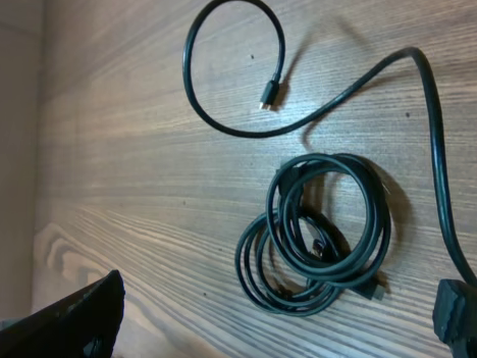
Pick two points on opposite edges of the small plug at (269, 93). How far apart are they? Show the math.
Real size ≈ 3.0 cm
Endpoints: (263, 110), (275, 80)
Size in the image = √((275 − 263)² + (110 − 80)²) = 32 px
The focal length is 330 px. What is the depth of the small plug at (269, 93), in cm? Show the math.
Distance = focal length × real size ÷ size in the image = 330 × 3.0 ÷ 32 = 30.9 cm
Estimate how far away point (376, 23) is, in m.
0.251
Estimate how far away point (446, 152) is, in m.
0.217
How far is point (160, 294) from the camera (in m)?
0.429
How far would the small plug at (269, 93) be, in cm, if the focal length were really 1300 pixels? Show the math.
Distance = focal length × real size ÷ size in the image = 1300 × 3.0 ÷ 32 = 121.9 cm
